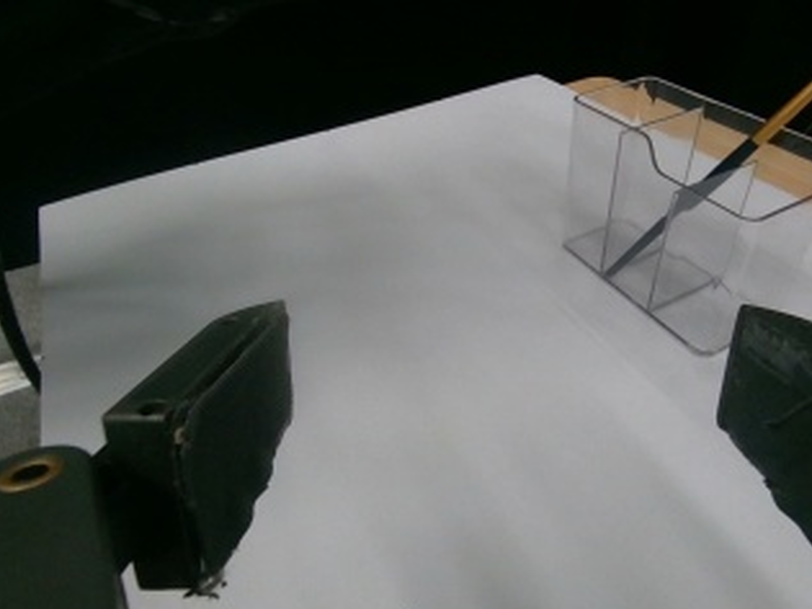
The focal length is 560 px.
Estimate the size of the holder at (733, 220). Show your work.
Physical span ≈ 12.8 cm
Edge pixels: (571, 173), (797, 262)
Apparent span = √((797 - 571)² + (262 - 173)²) = 243 px
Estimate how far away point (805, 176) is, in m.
0.265
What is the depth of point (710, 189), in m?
0.282
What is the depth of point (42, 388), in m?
0.311
